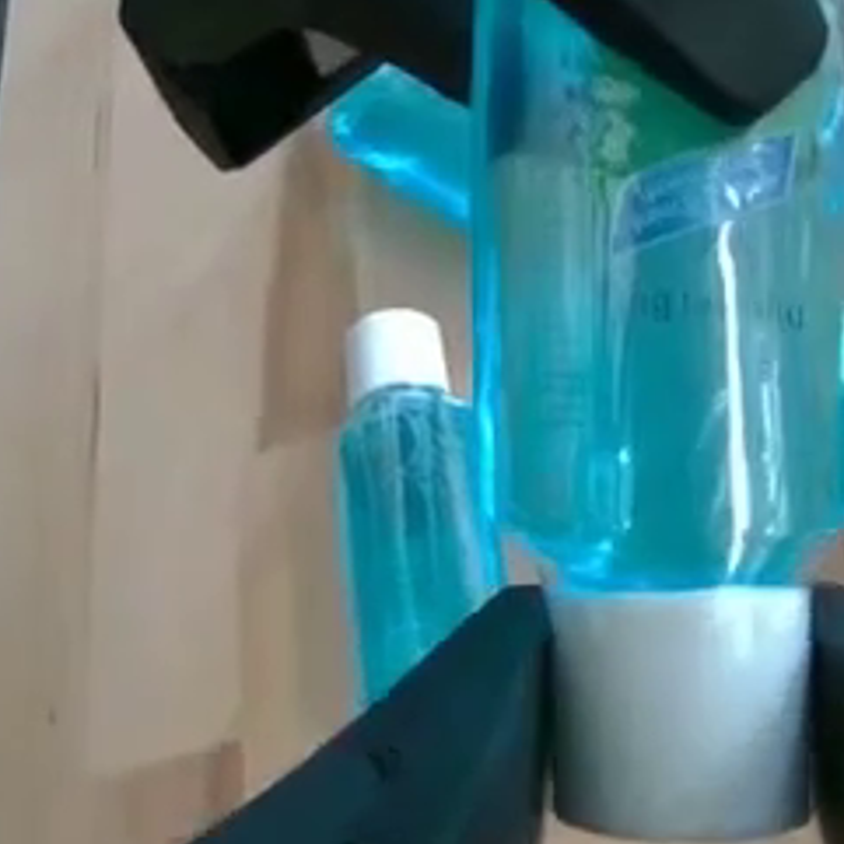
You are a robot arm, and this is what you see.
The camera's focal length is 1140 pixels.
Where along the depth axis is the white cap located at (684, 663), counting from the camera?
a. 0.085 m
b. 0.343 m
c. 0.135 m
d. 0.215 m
a.
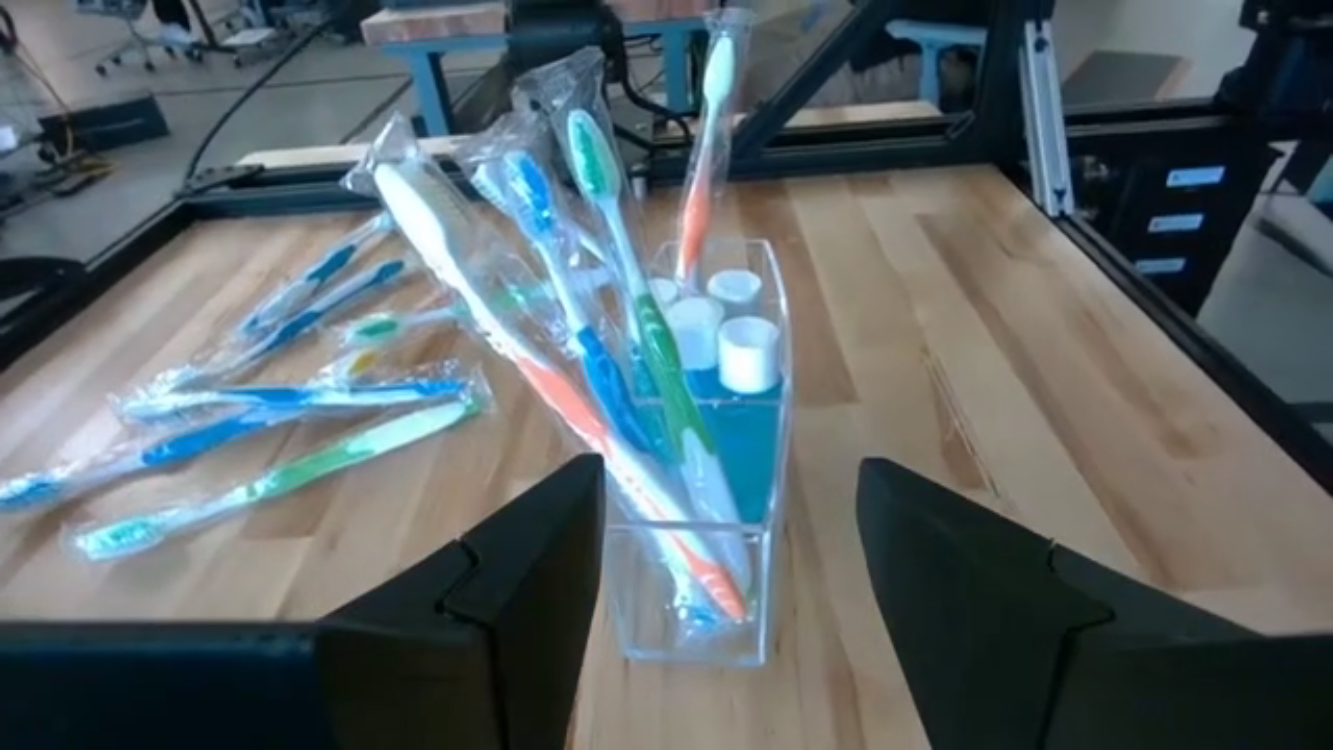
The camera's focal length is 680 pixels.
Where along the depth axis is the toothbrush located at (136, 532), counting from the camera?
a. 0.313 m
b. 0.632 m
a.
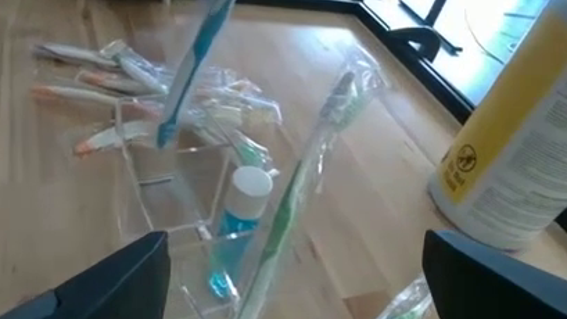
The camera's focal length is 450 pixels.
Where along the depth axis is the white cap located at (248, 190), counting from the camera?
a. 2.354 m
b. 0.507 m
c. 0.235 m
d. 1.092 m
c.
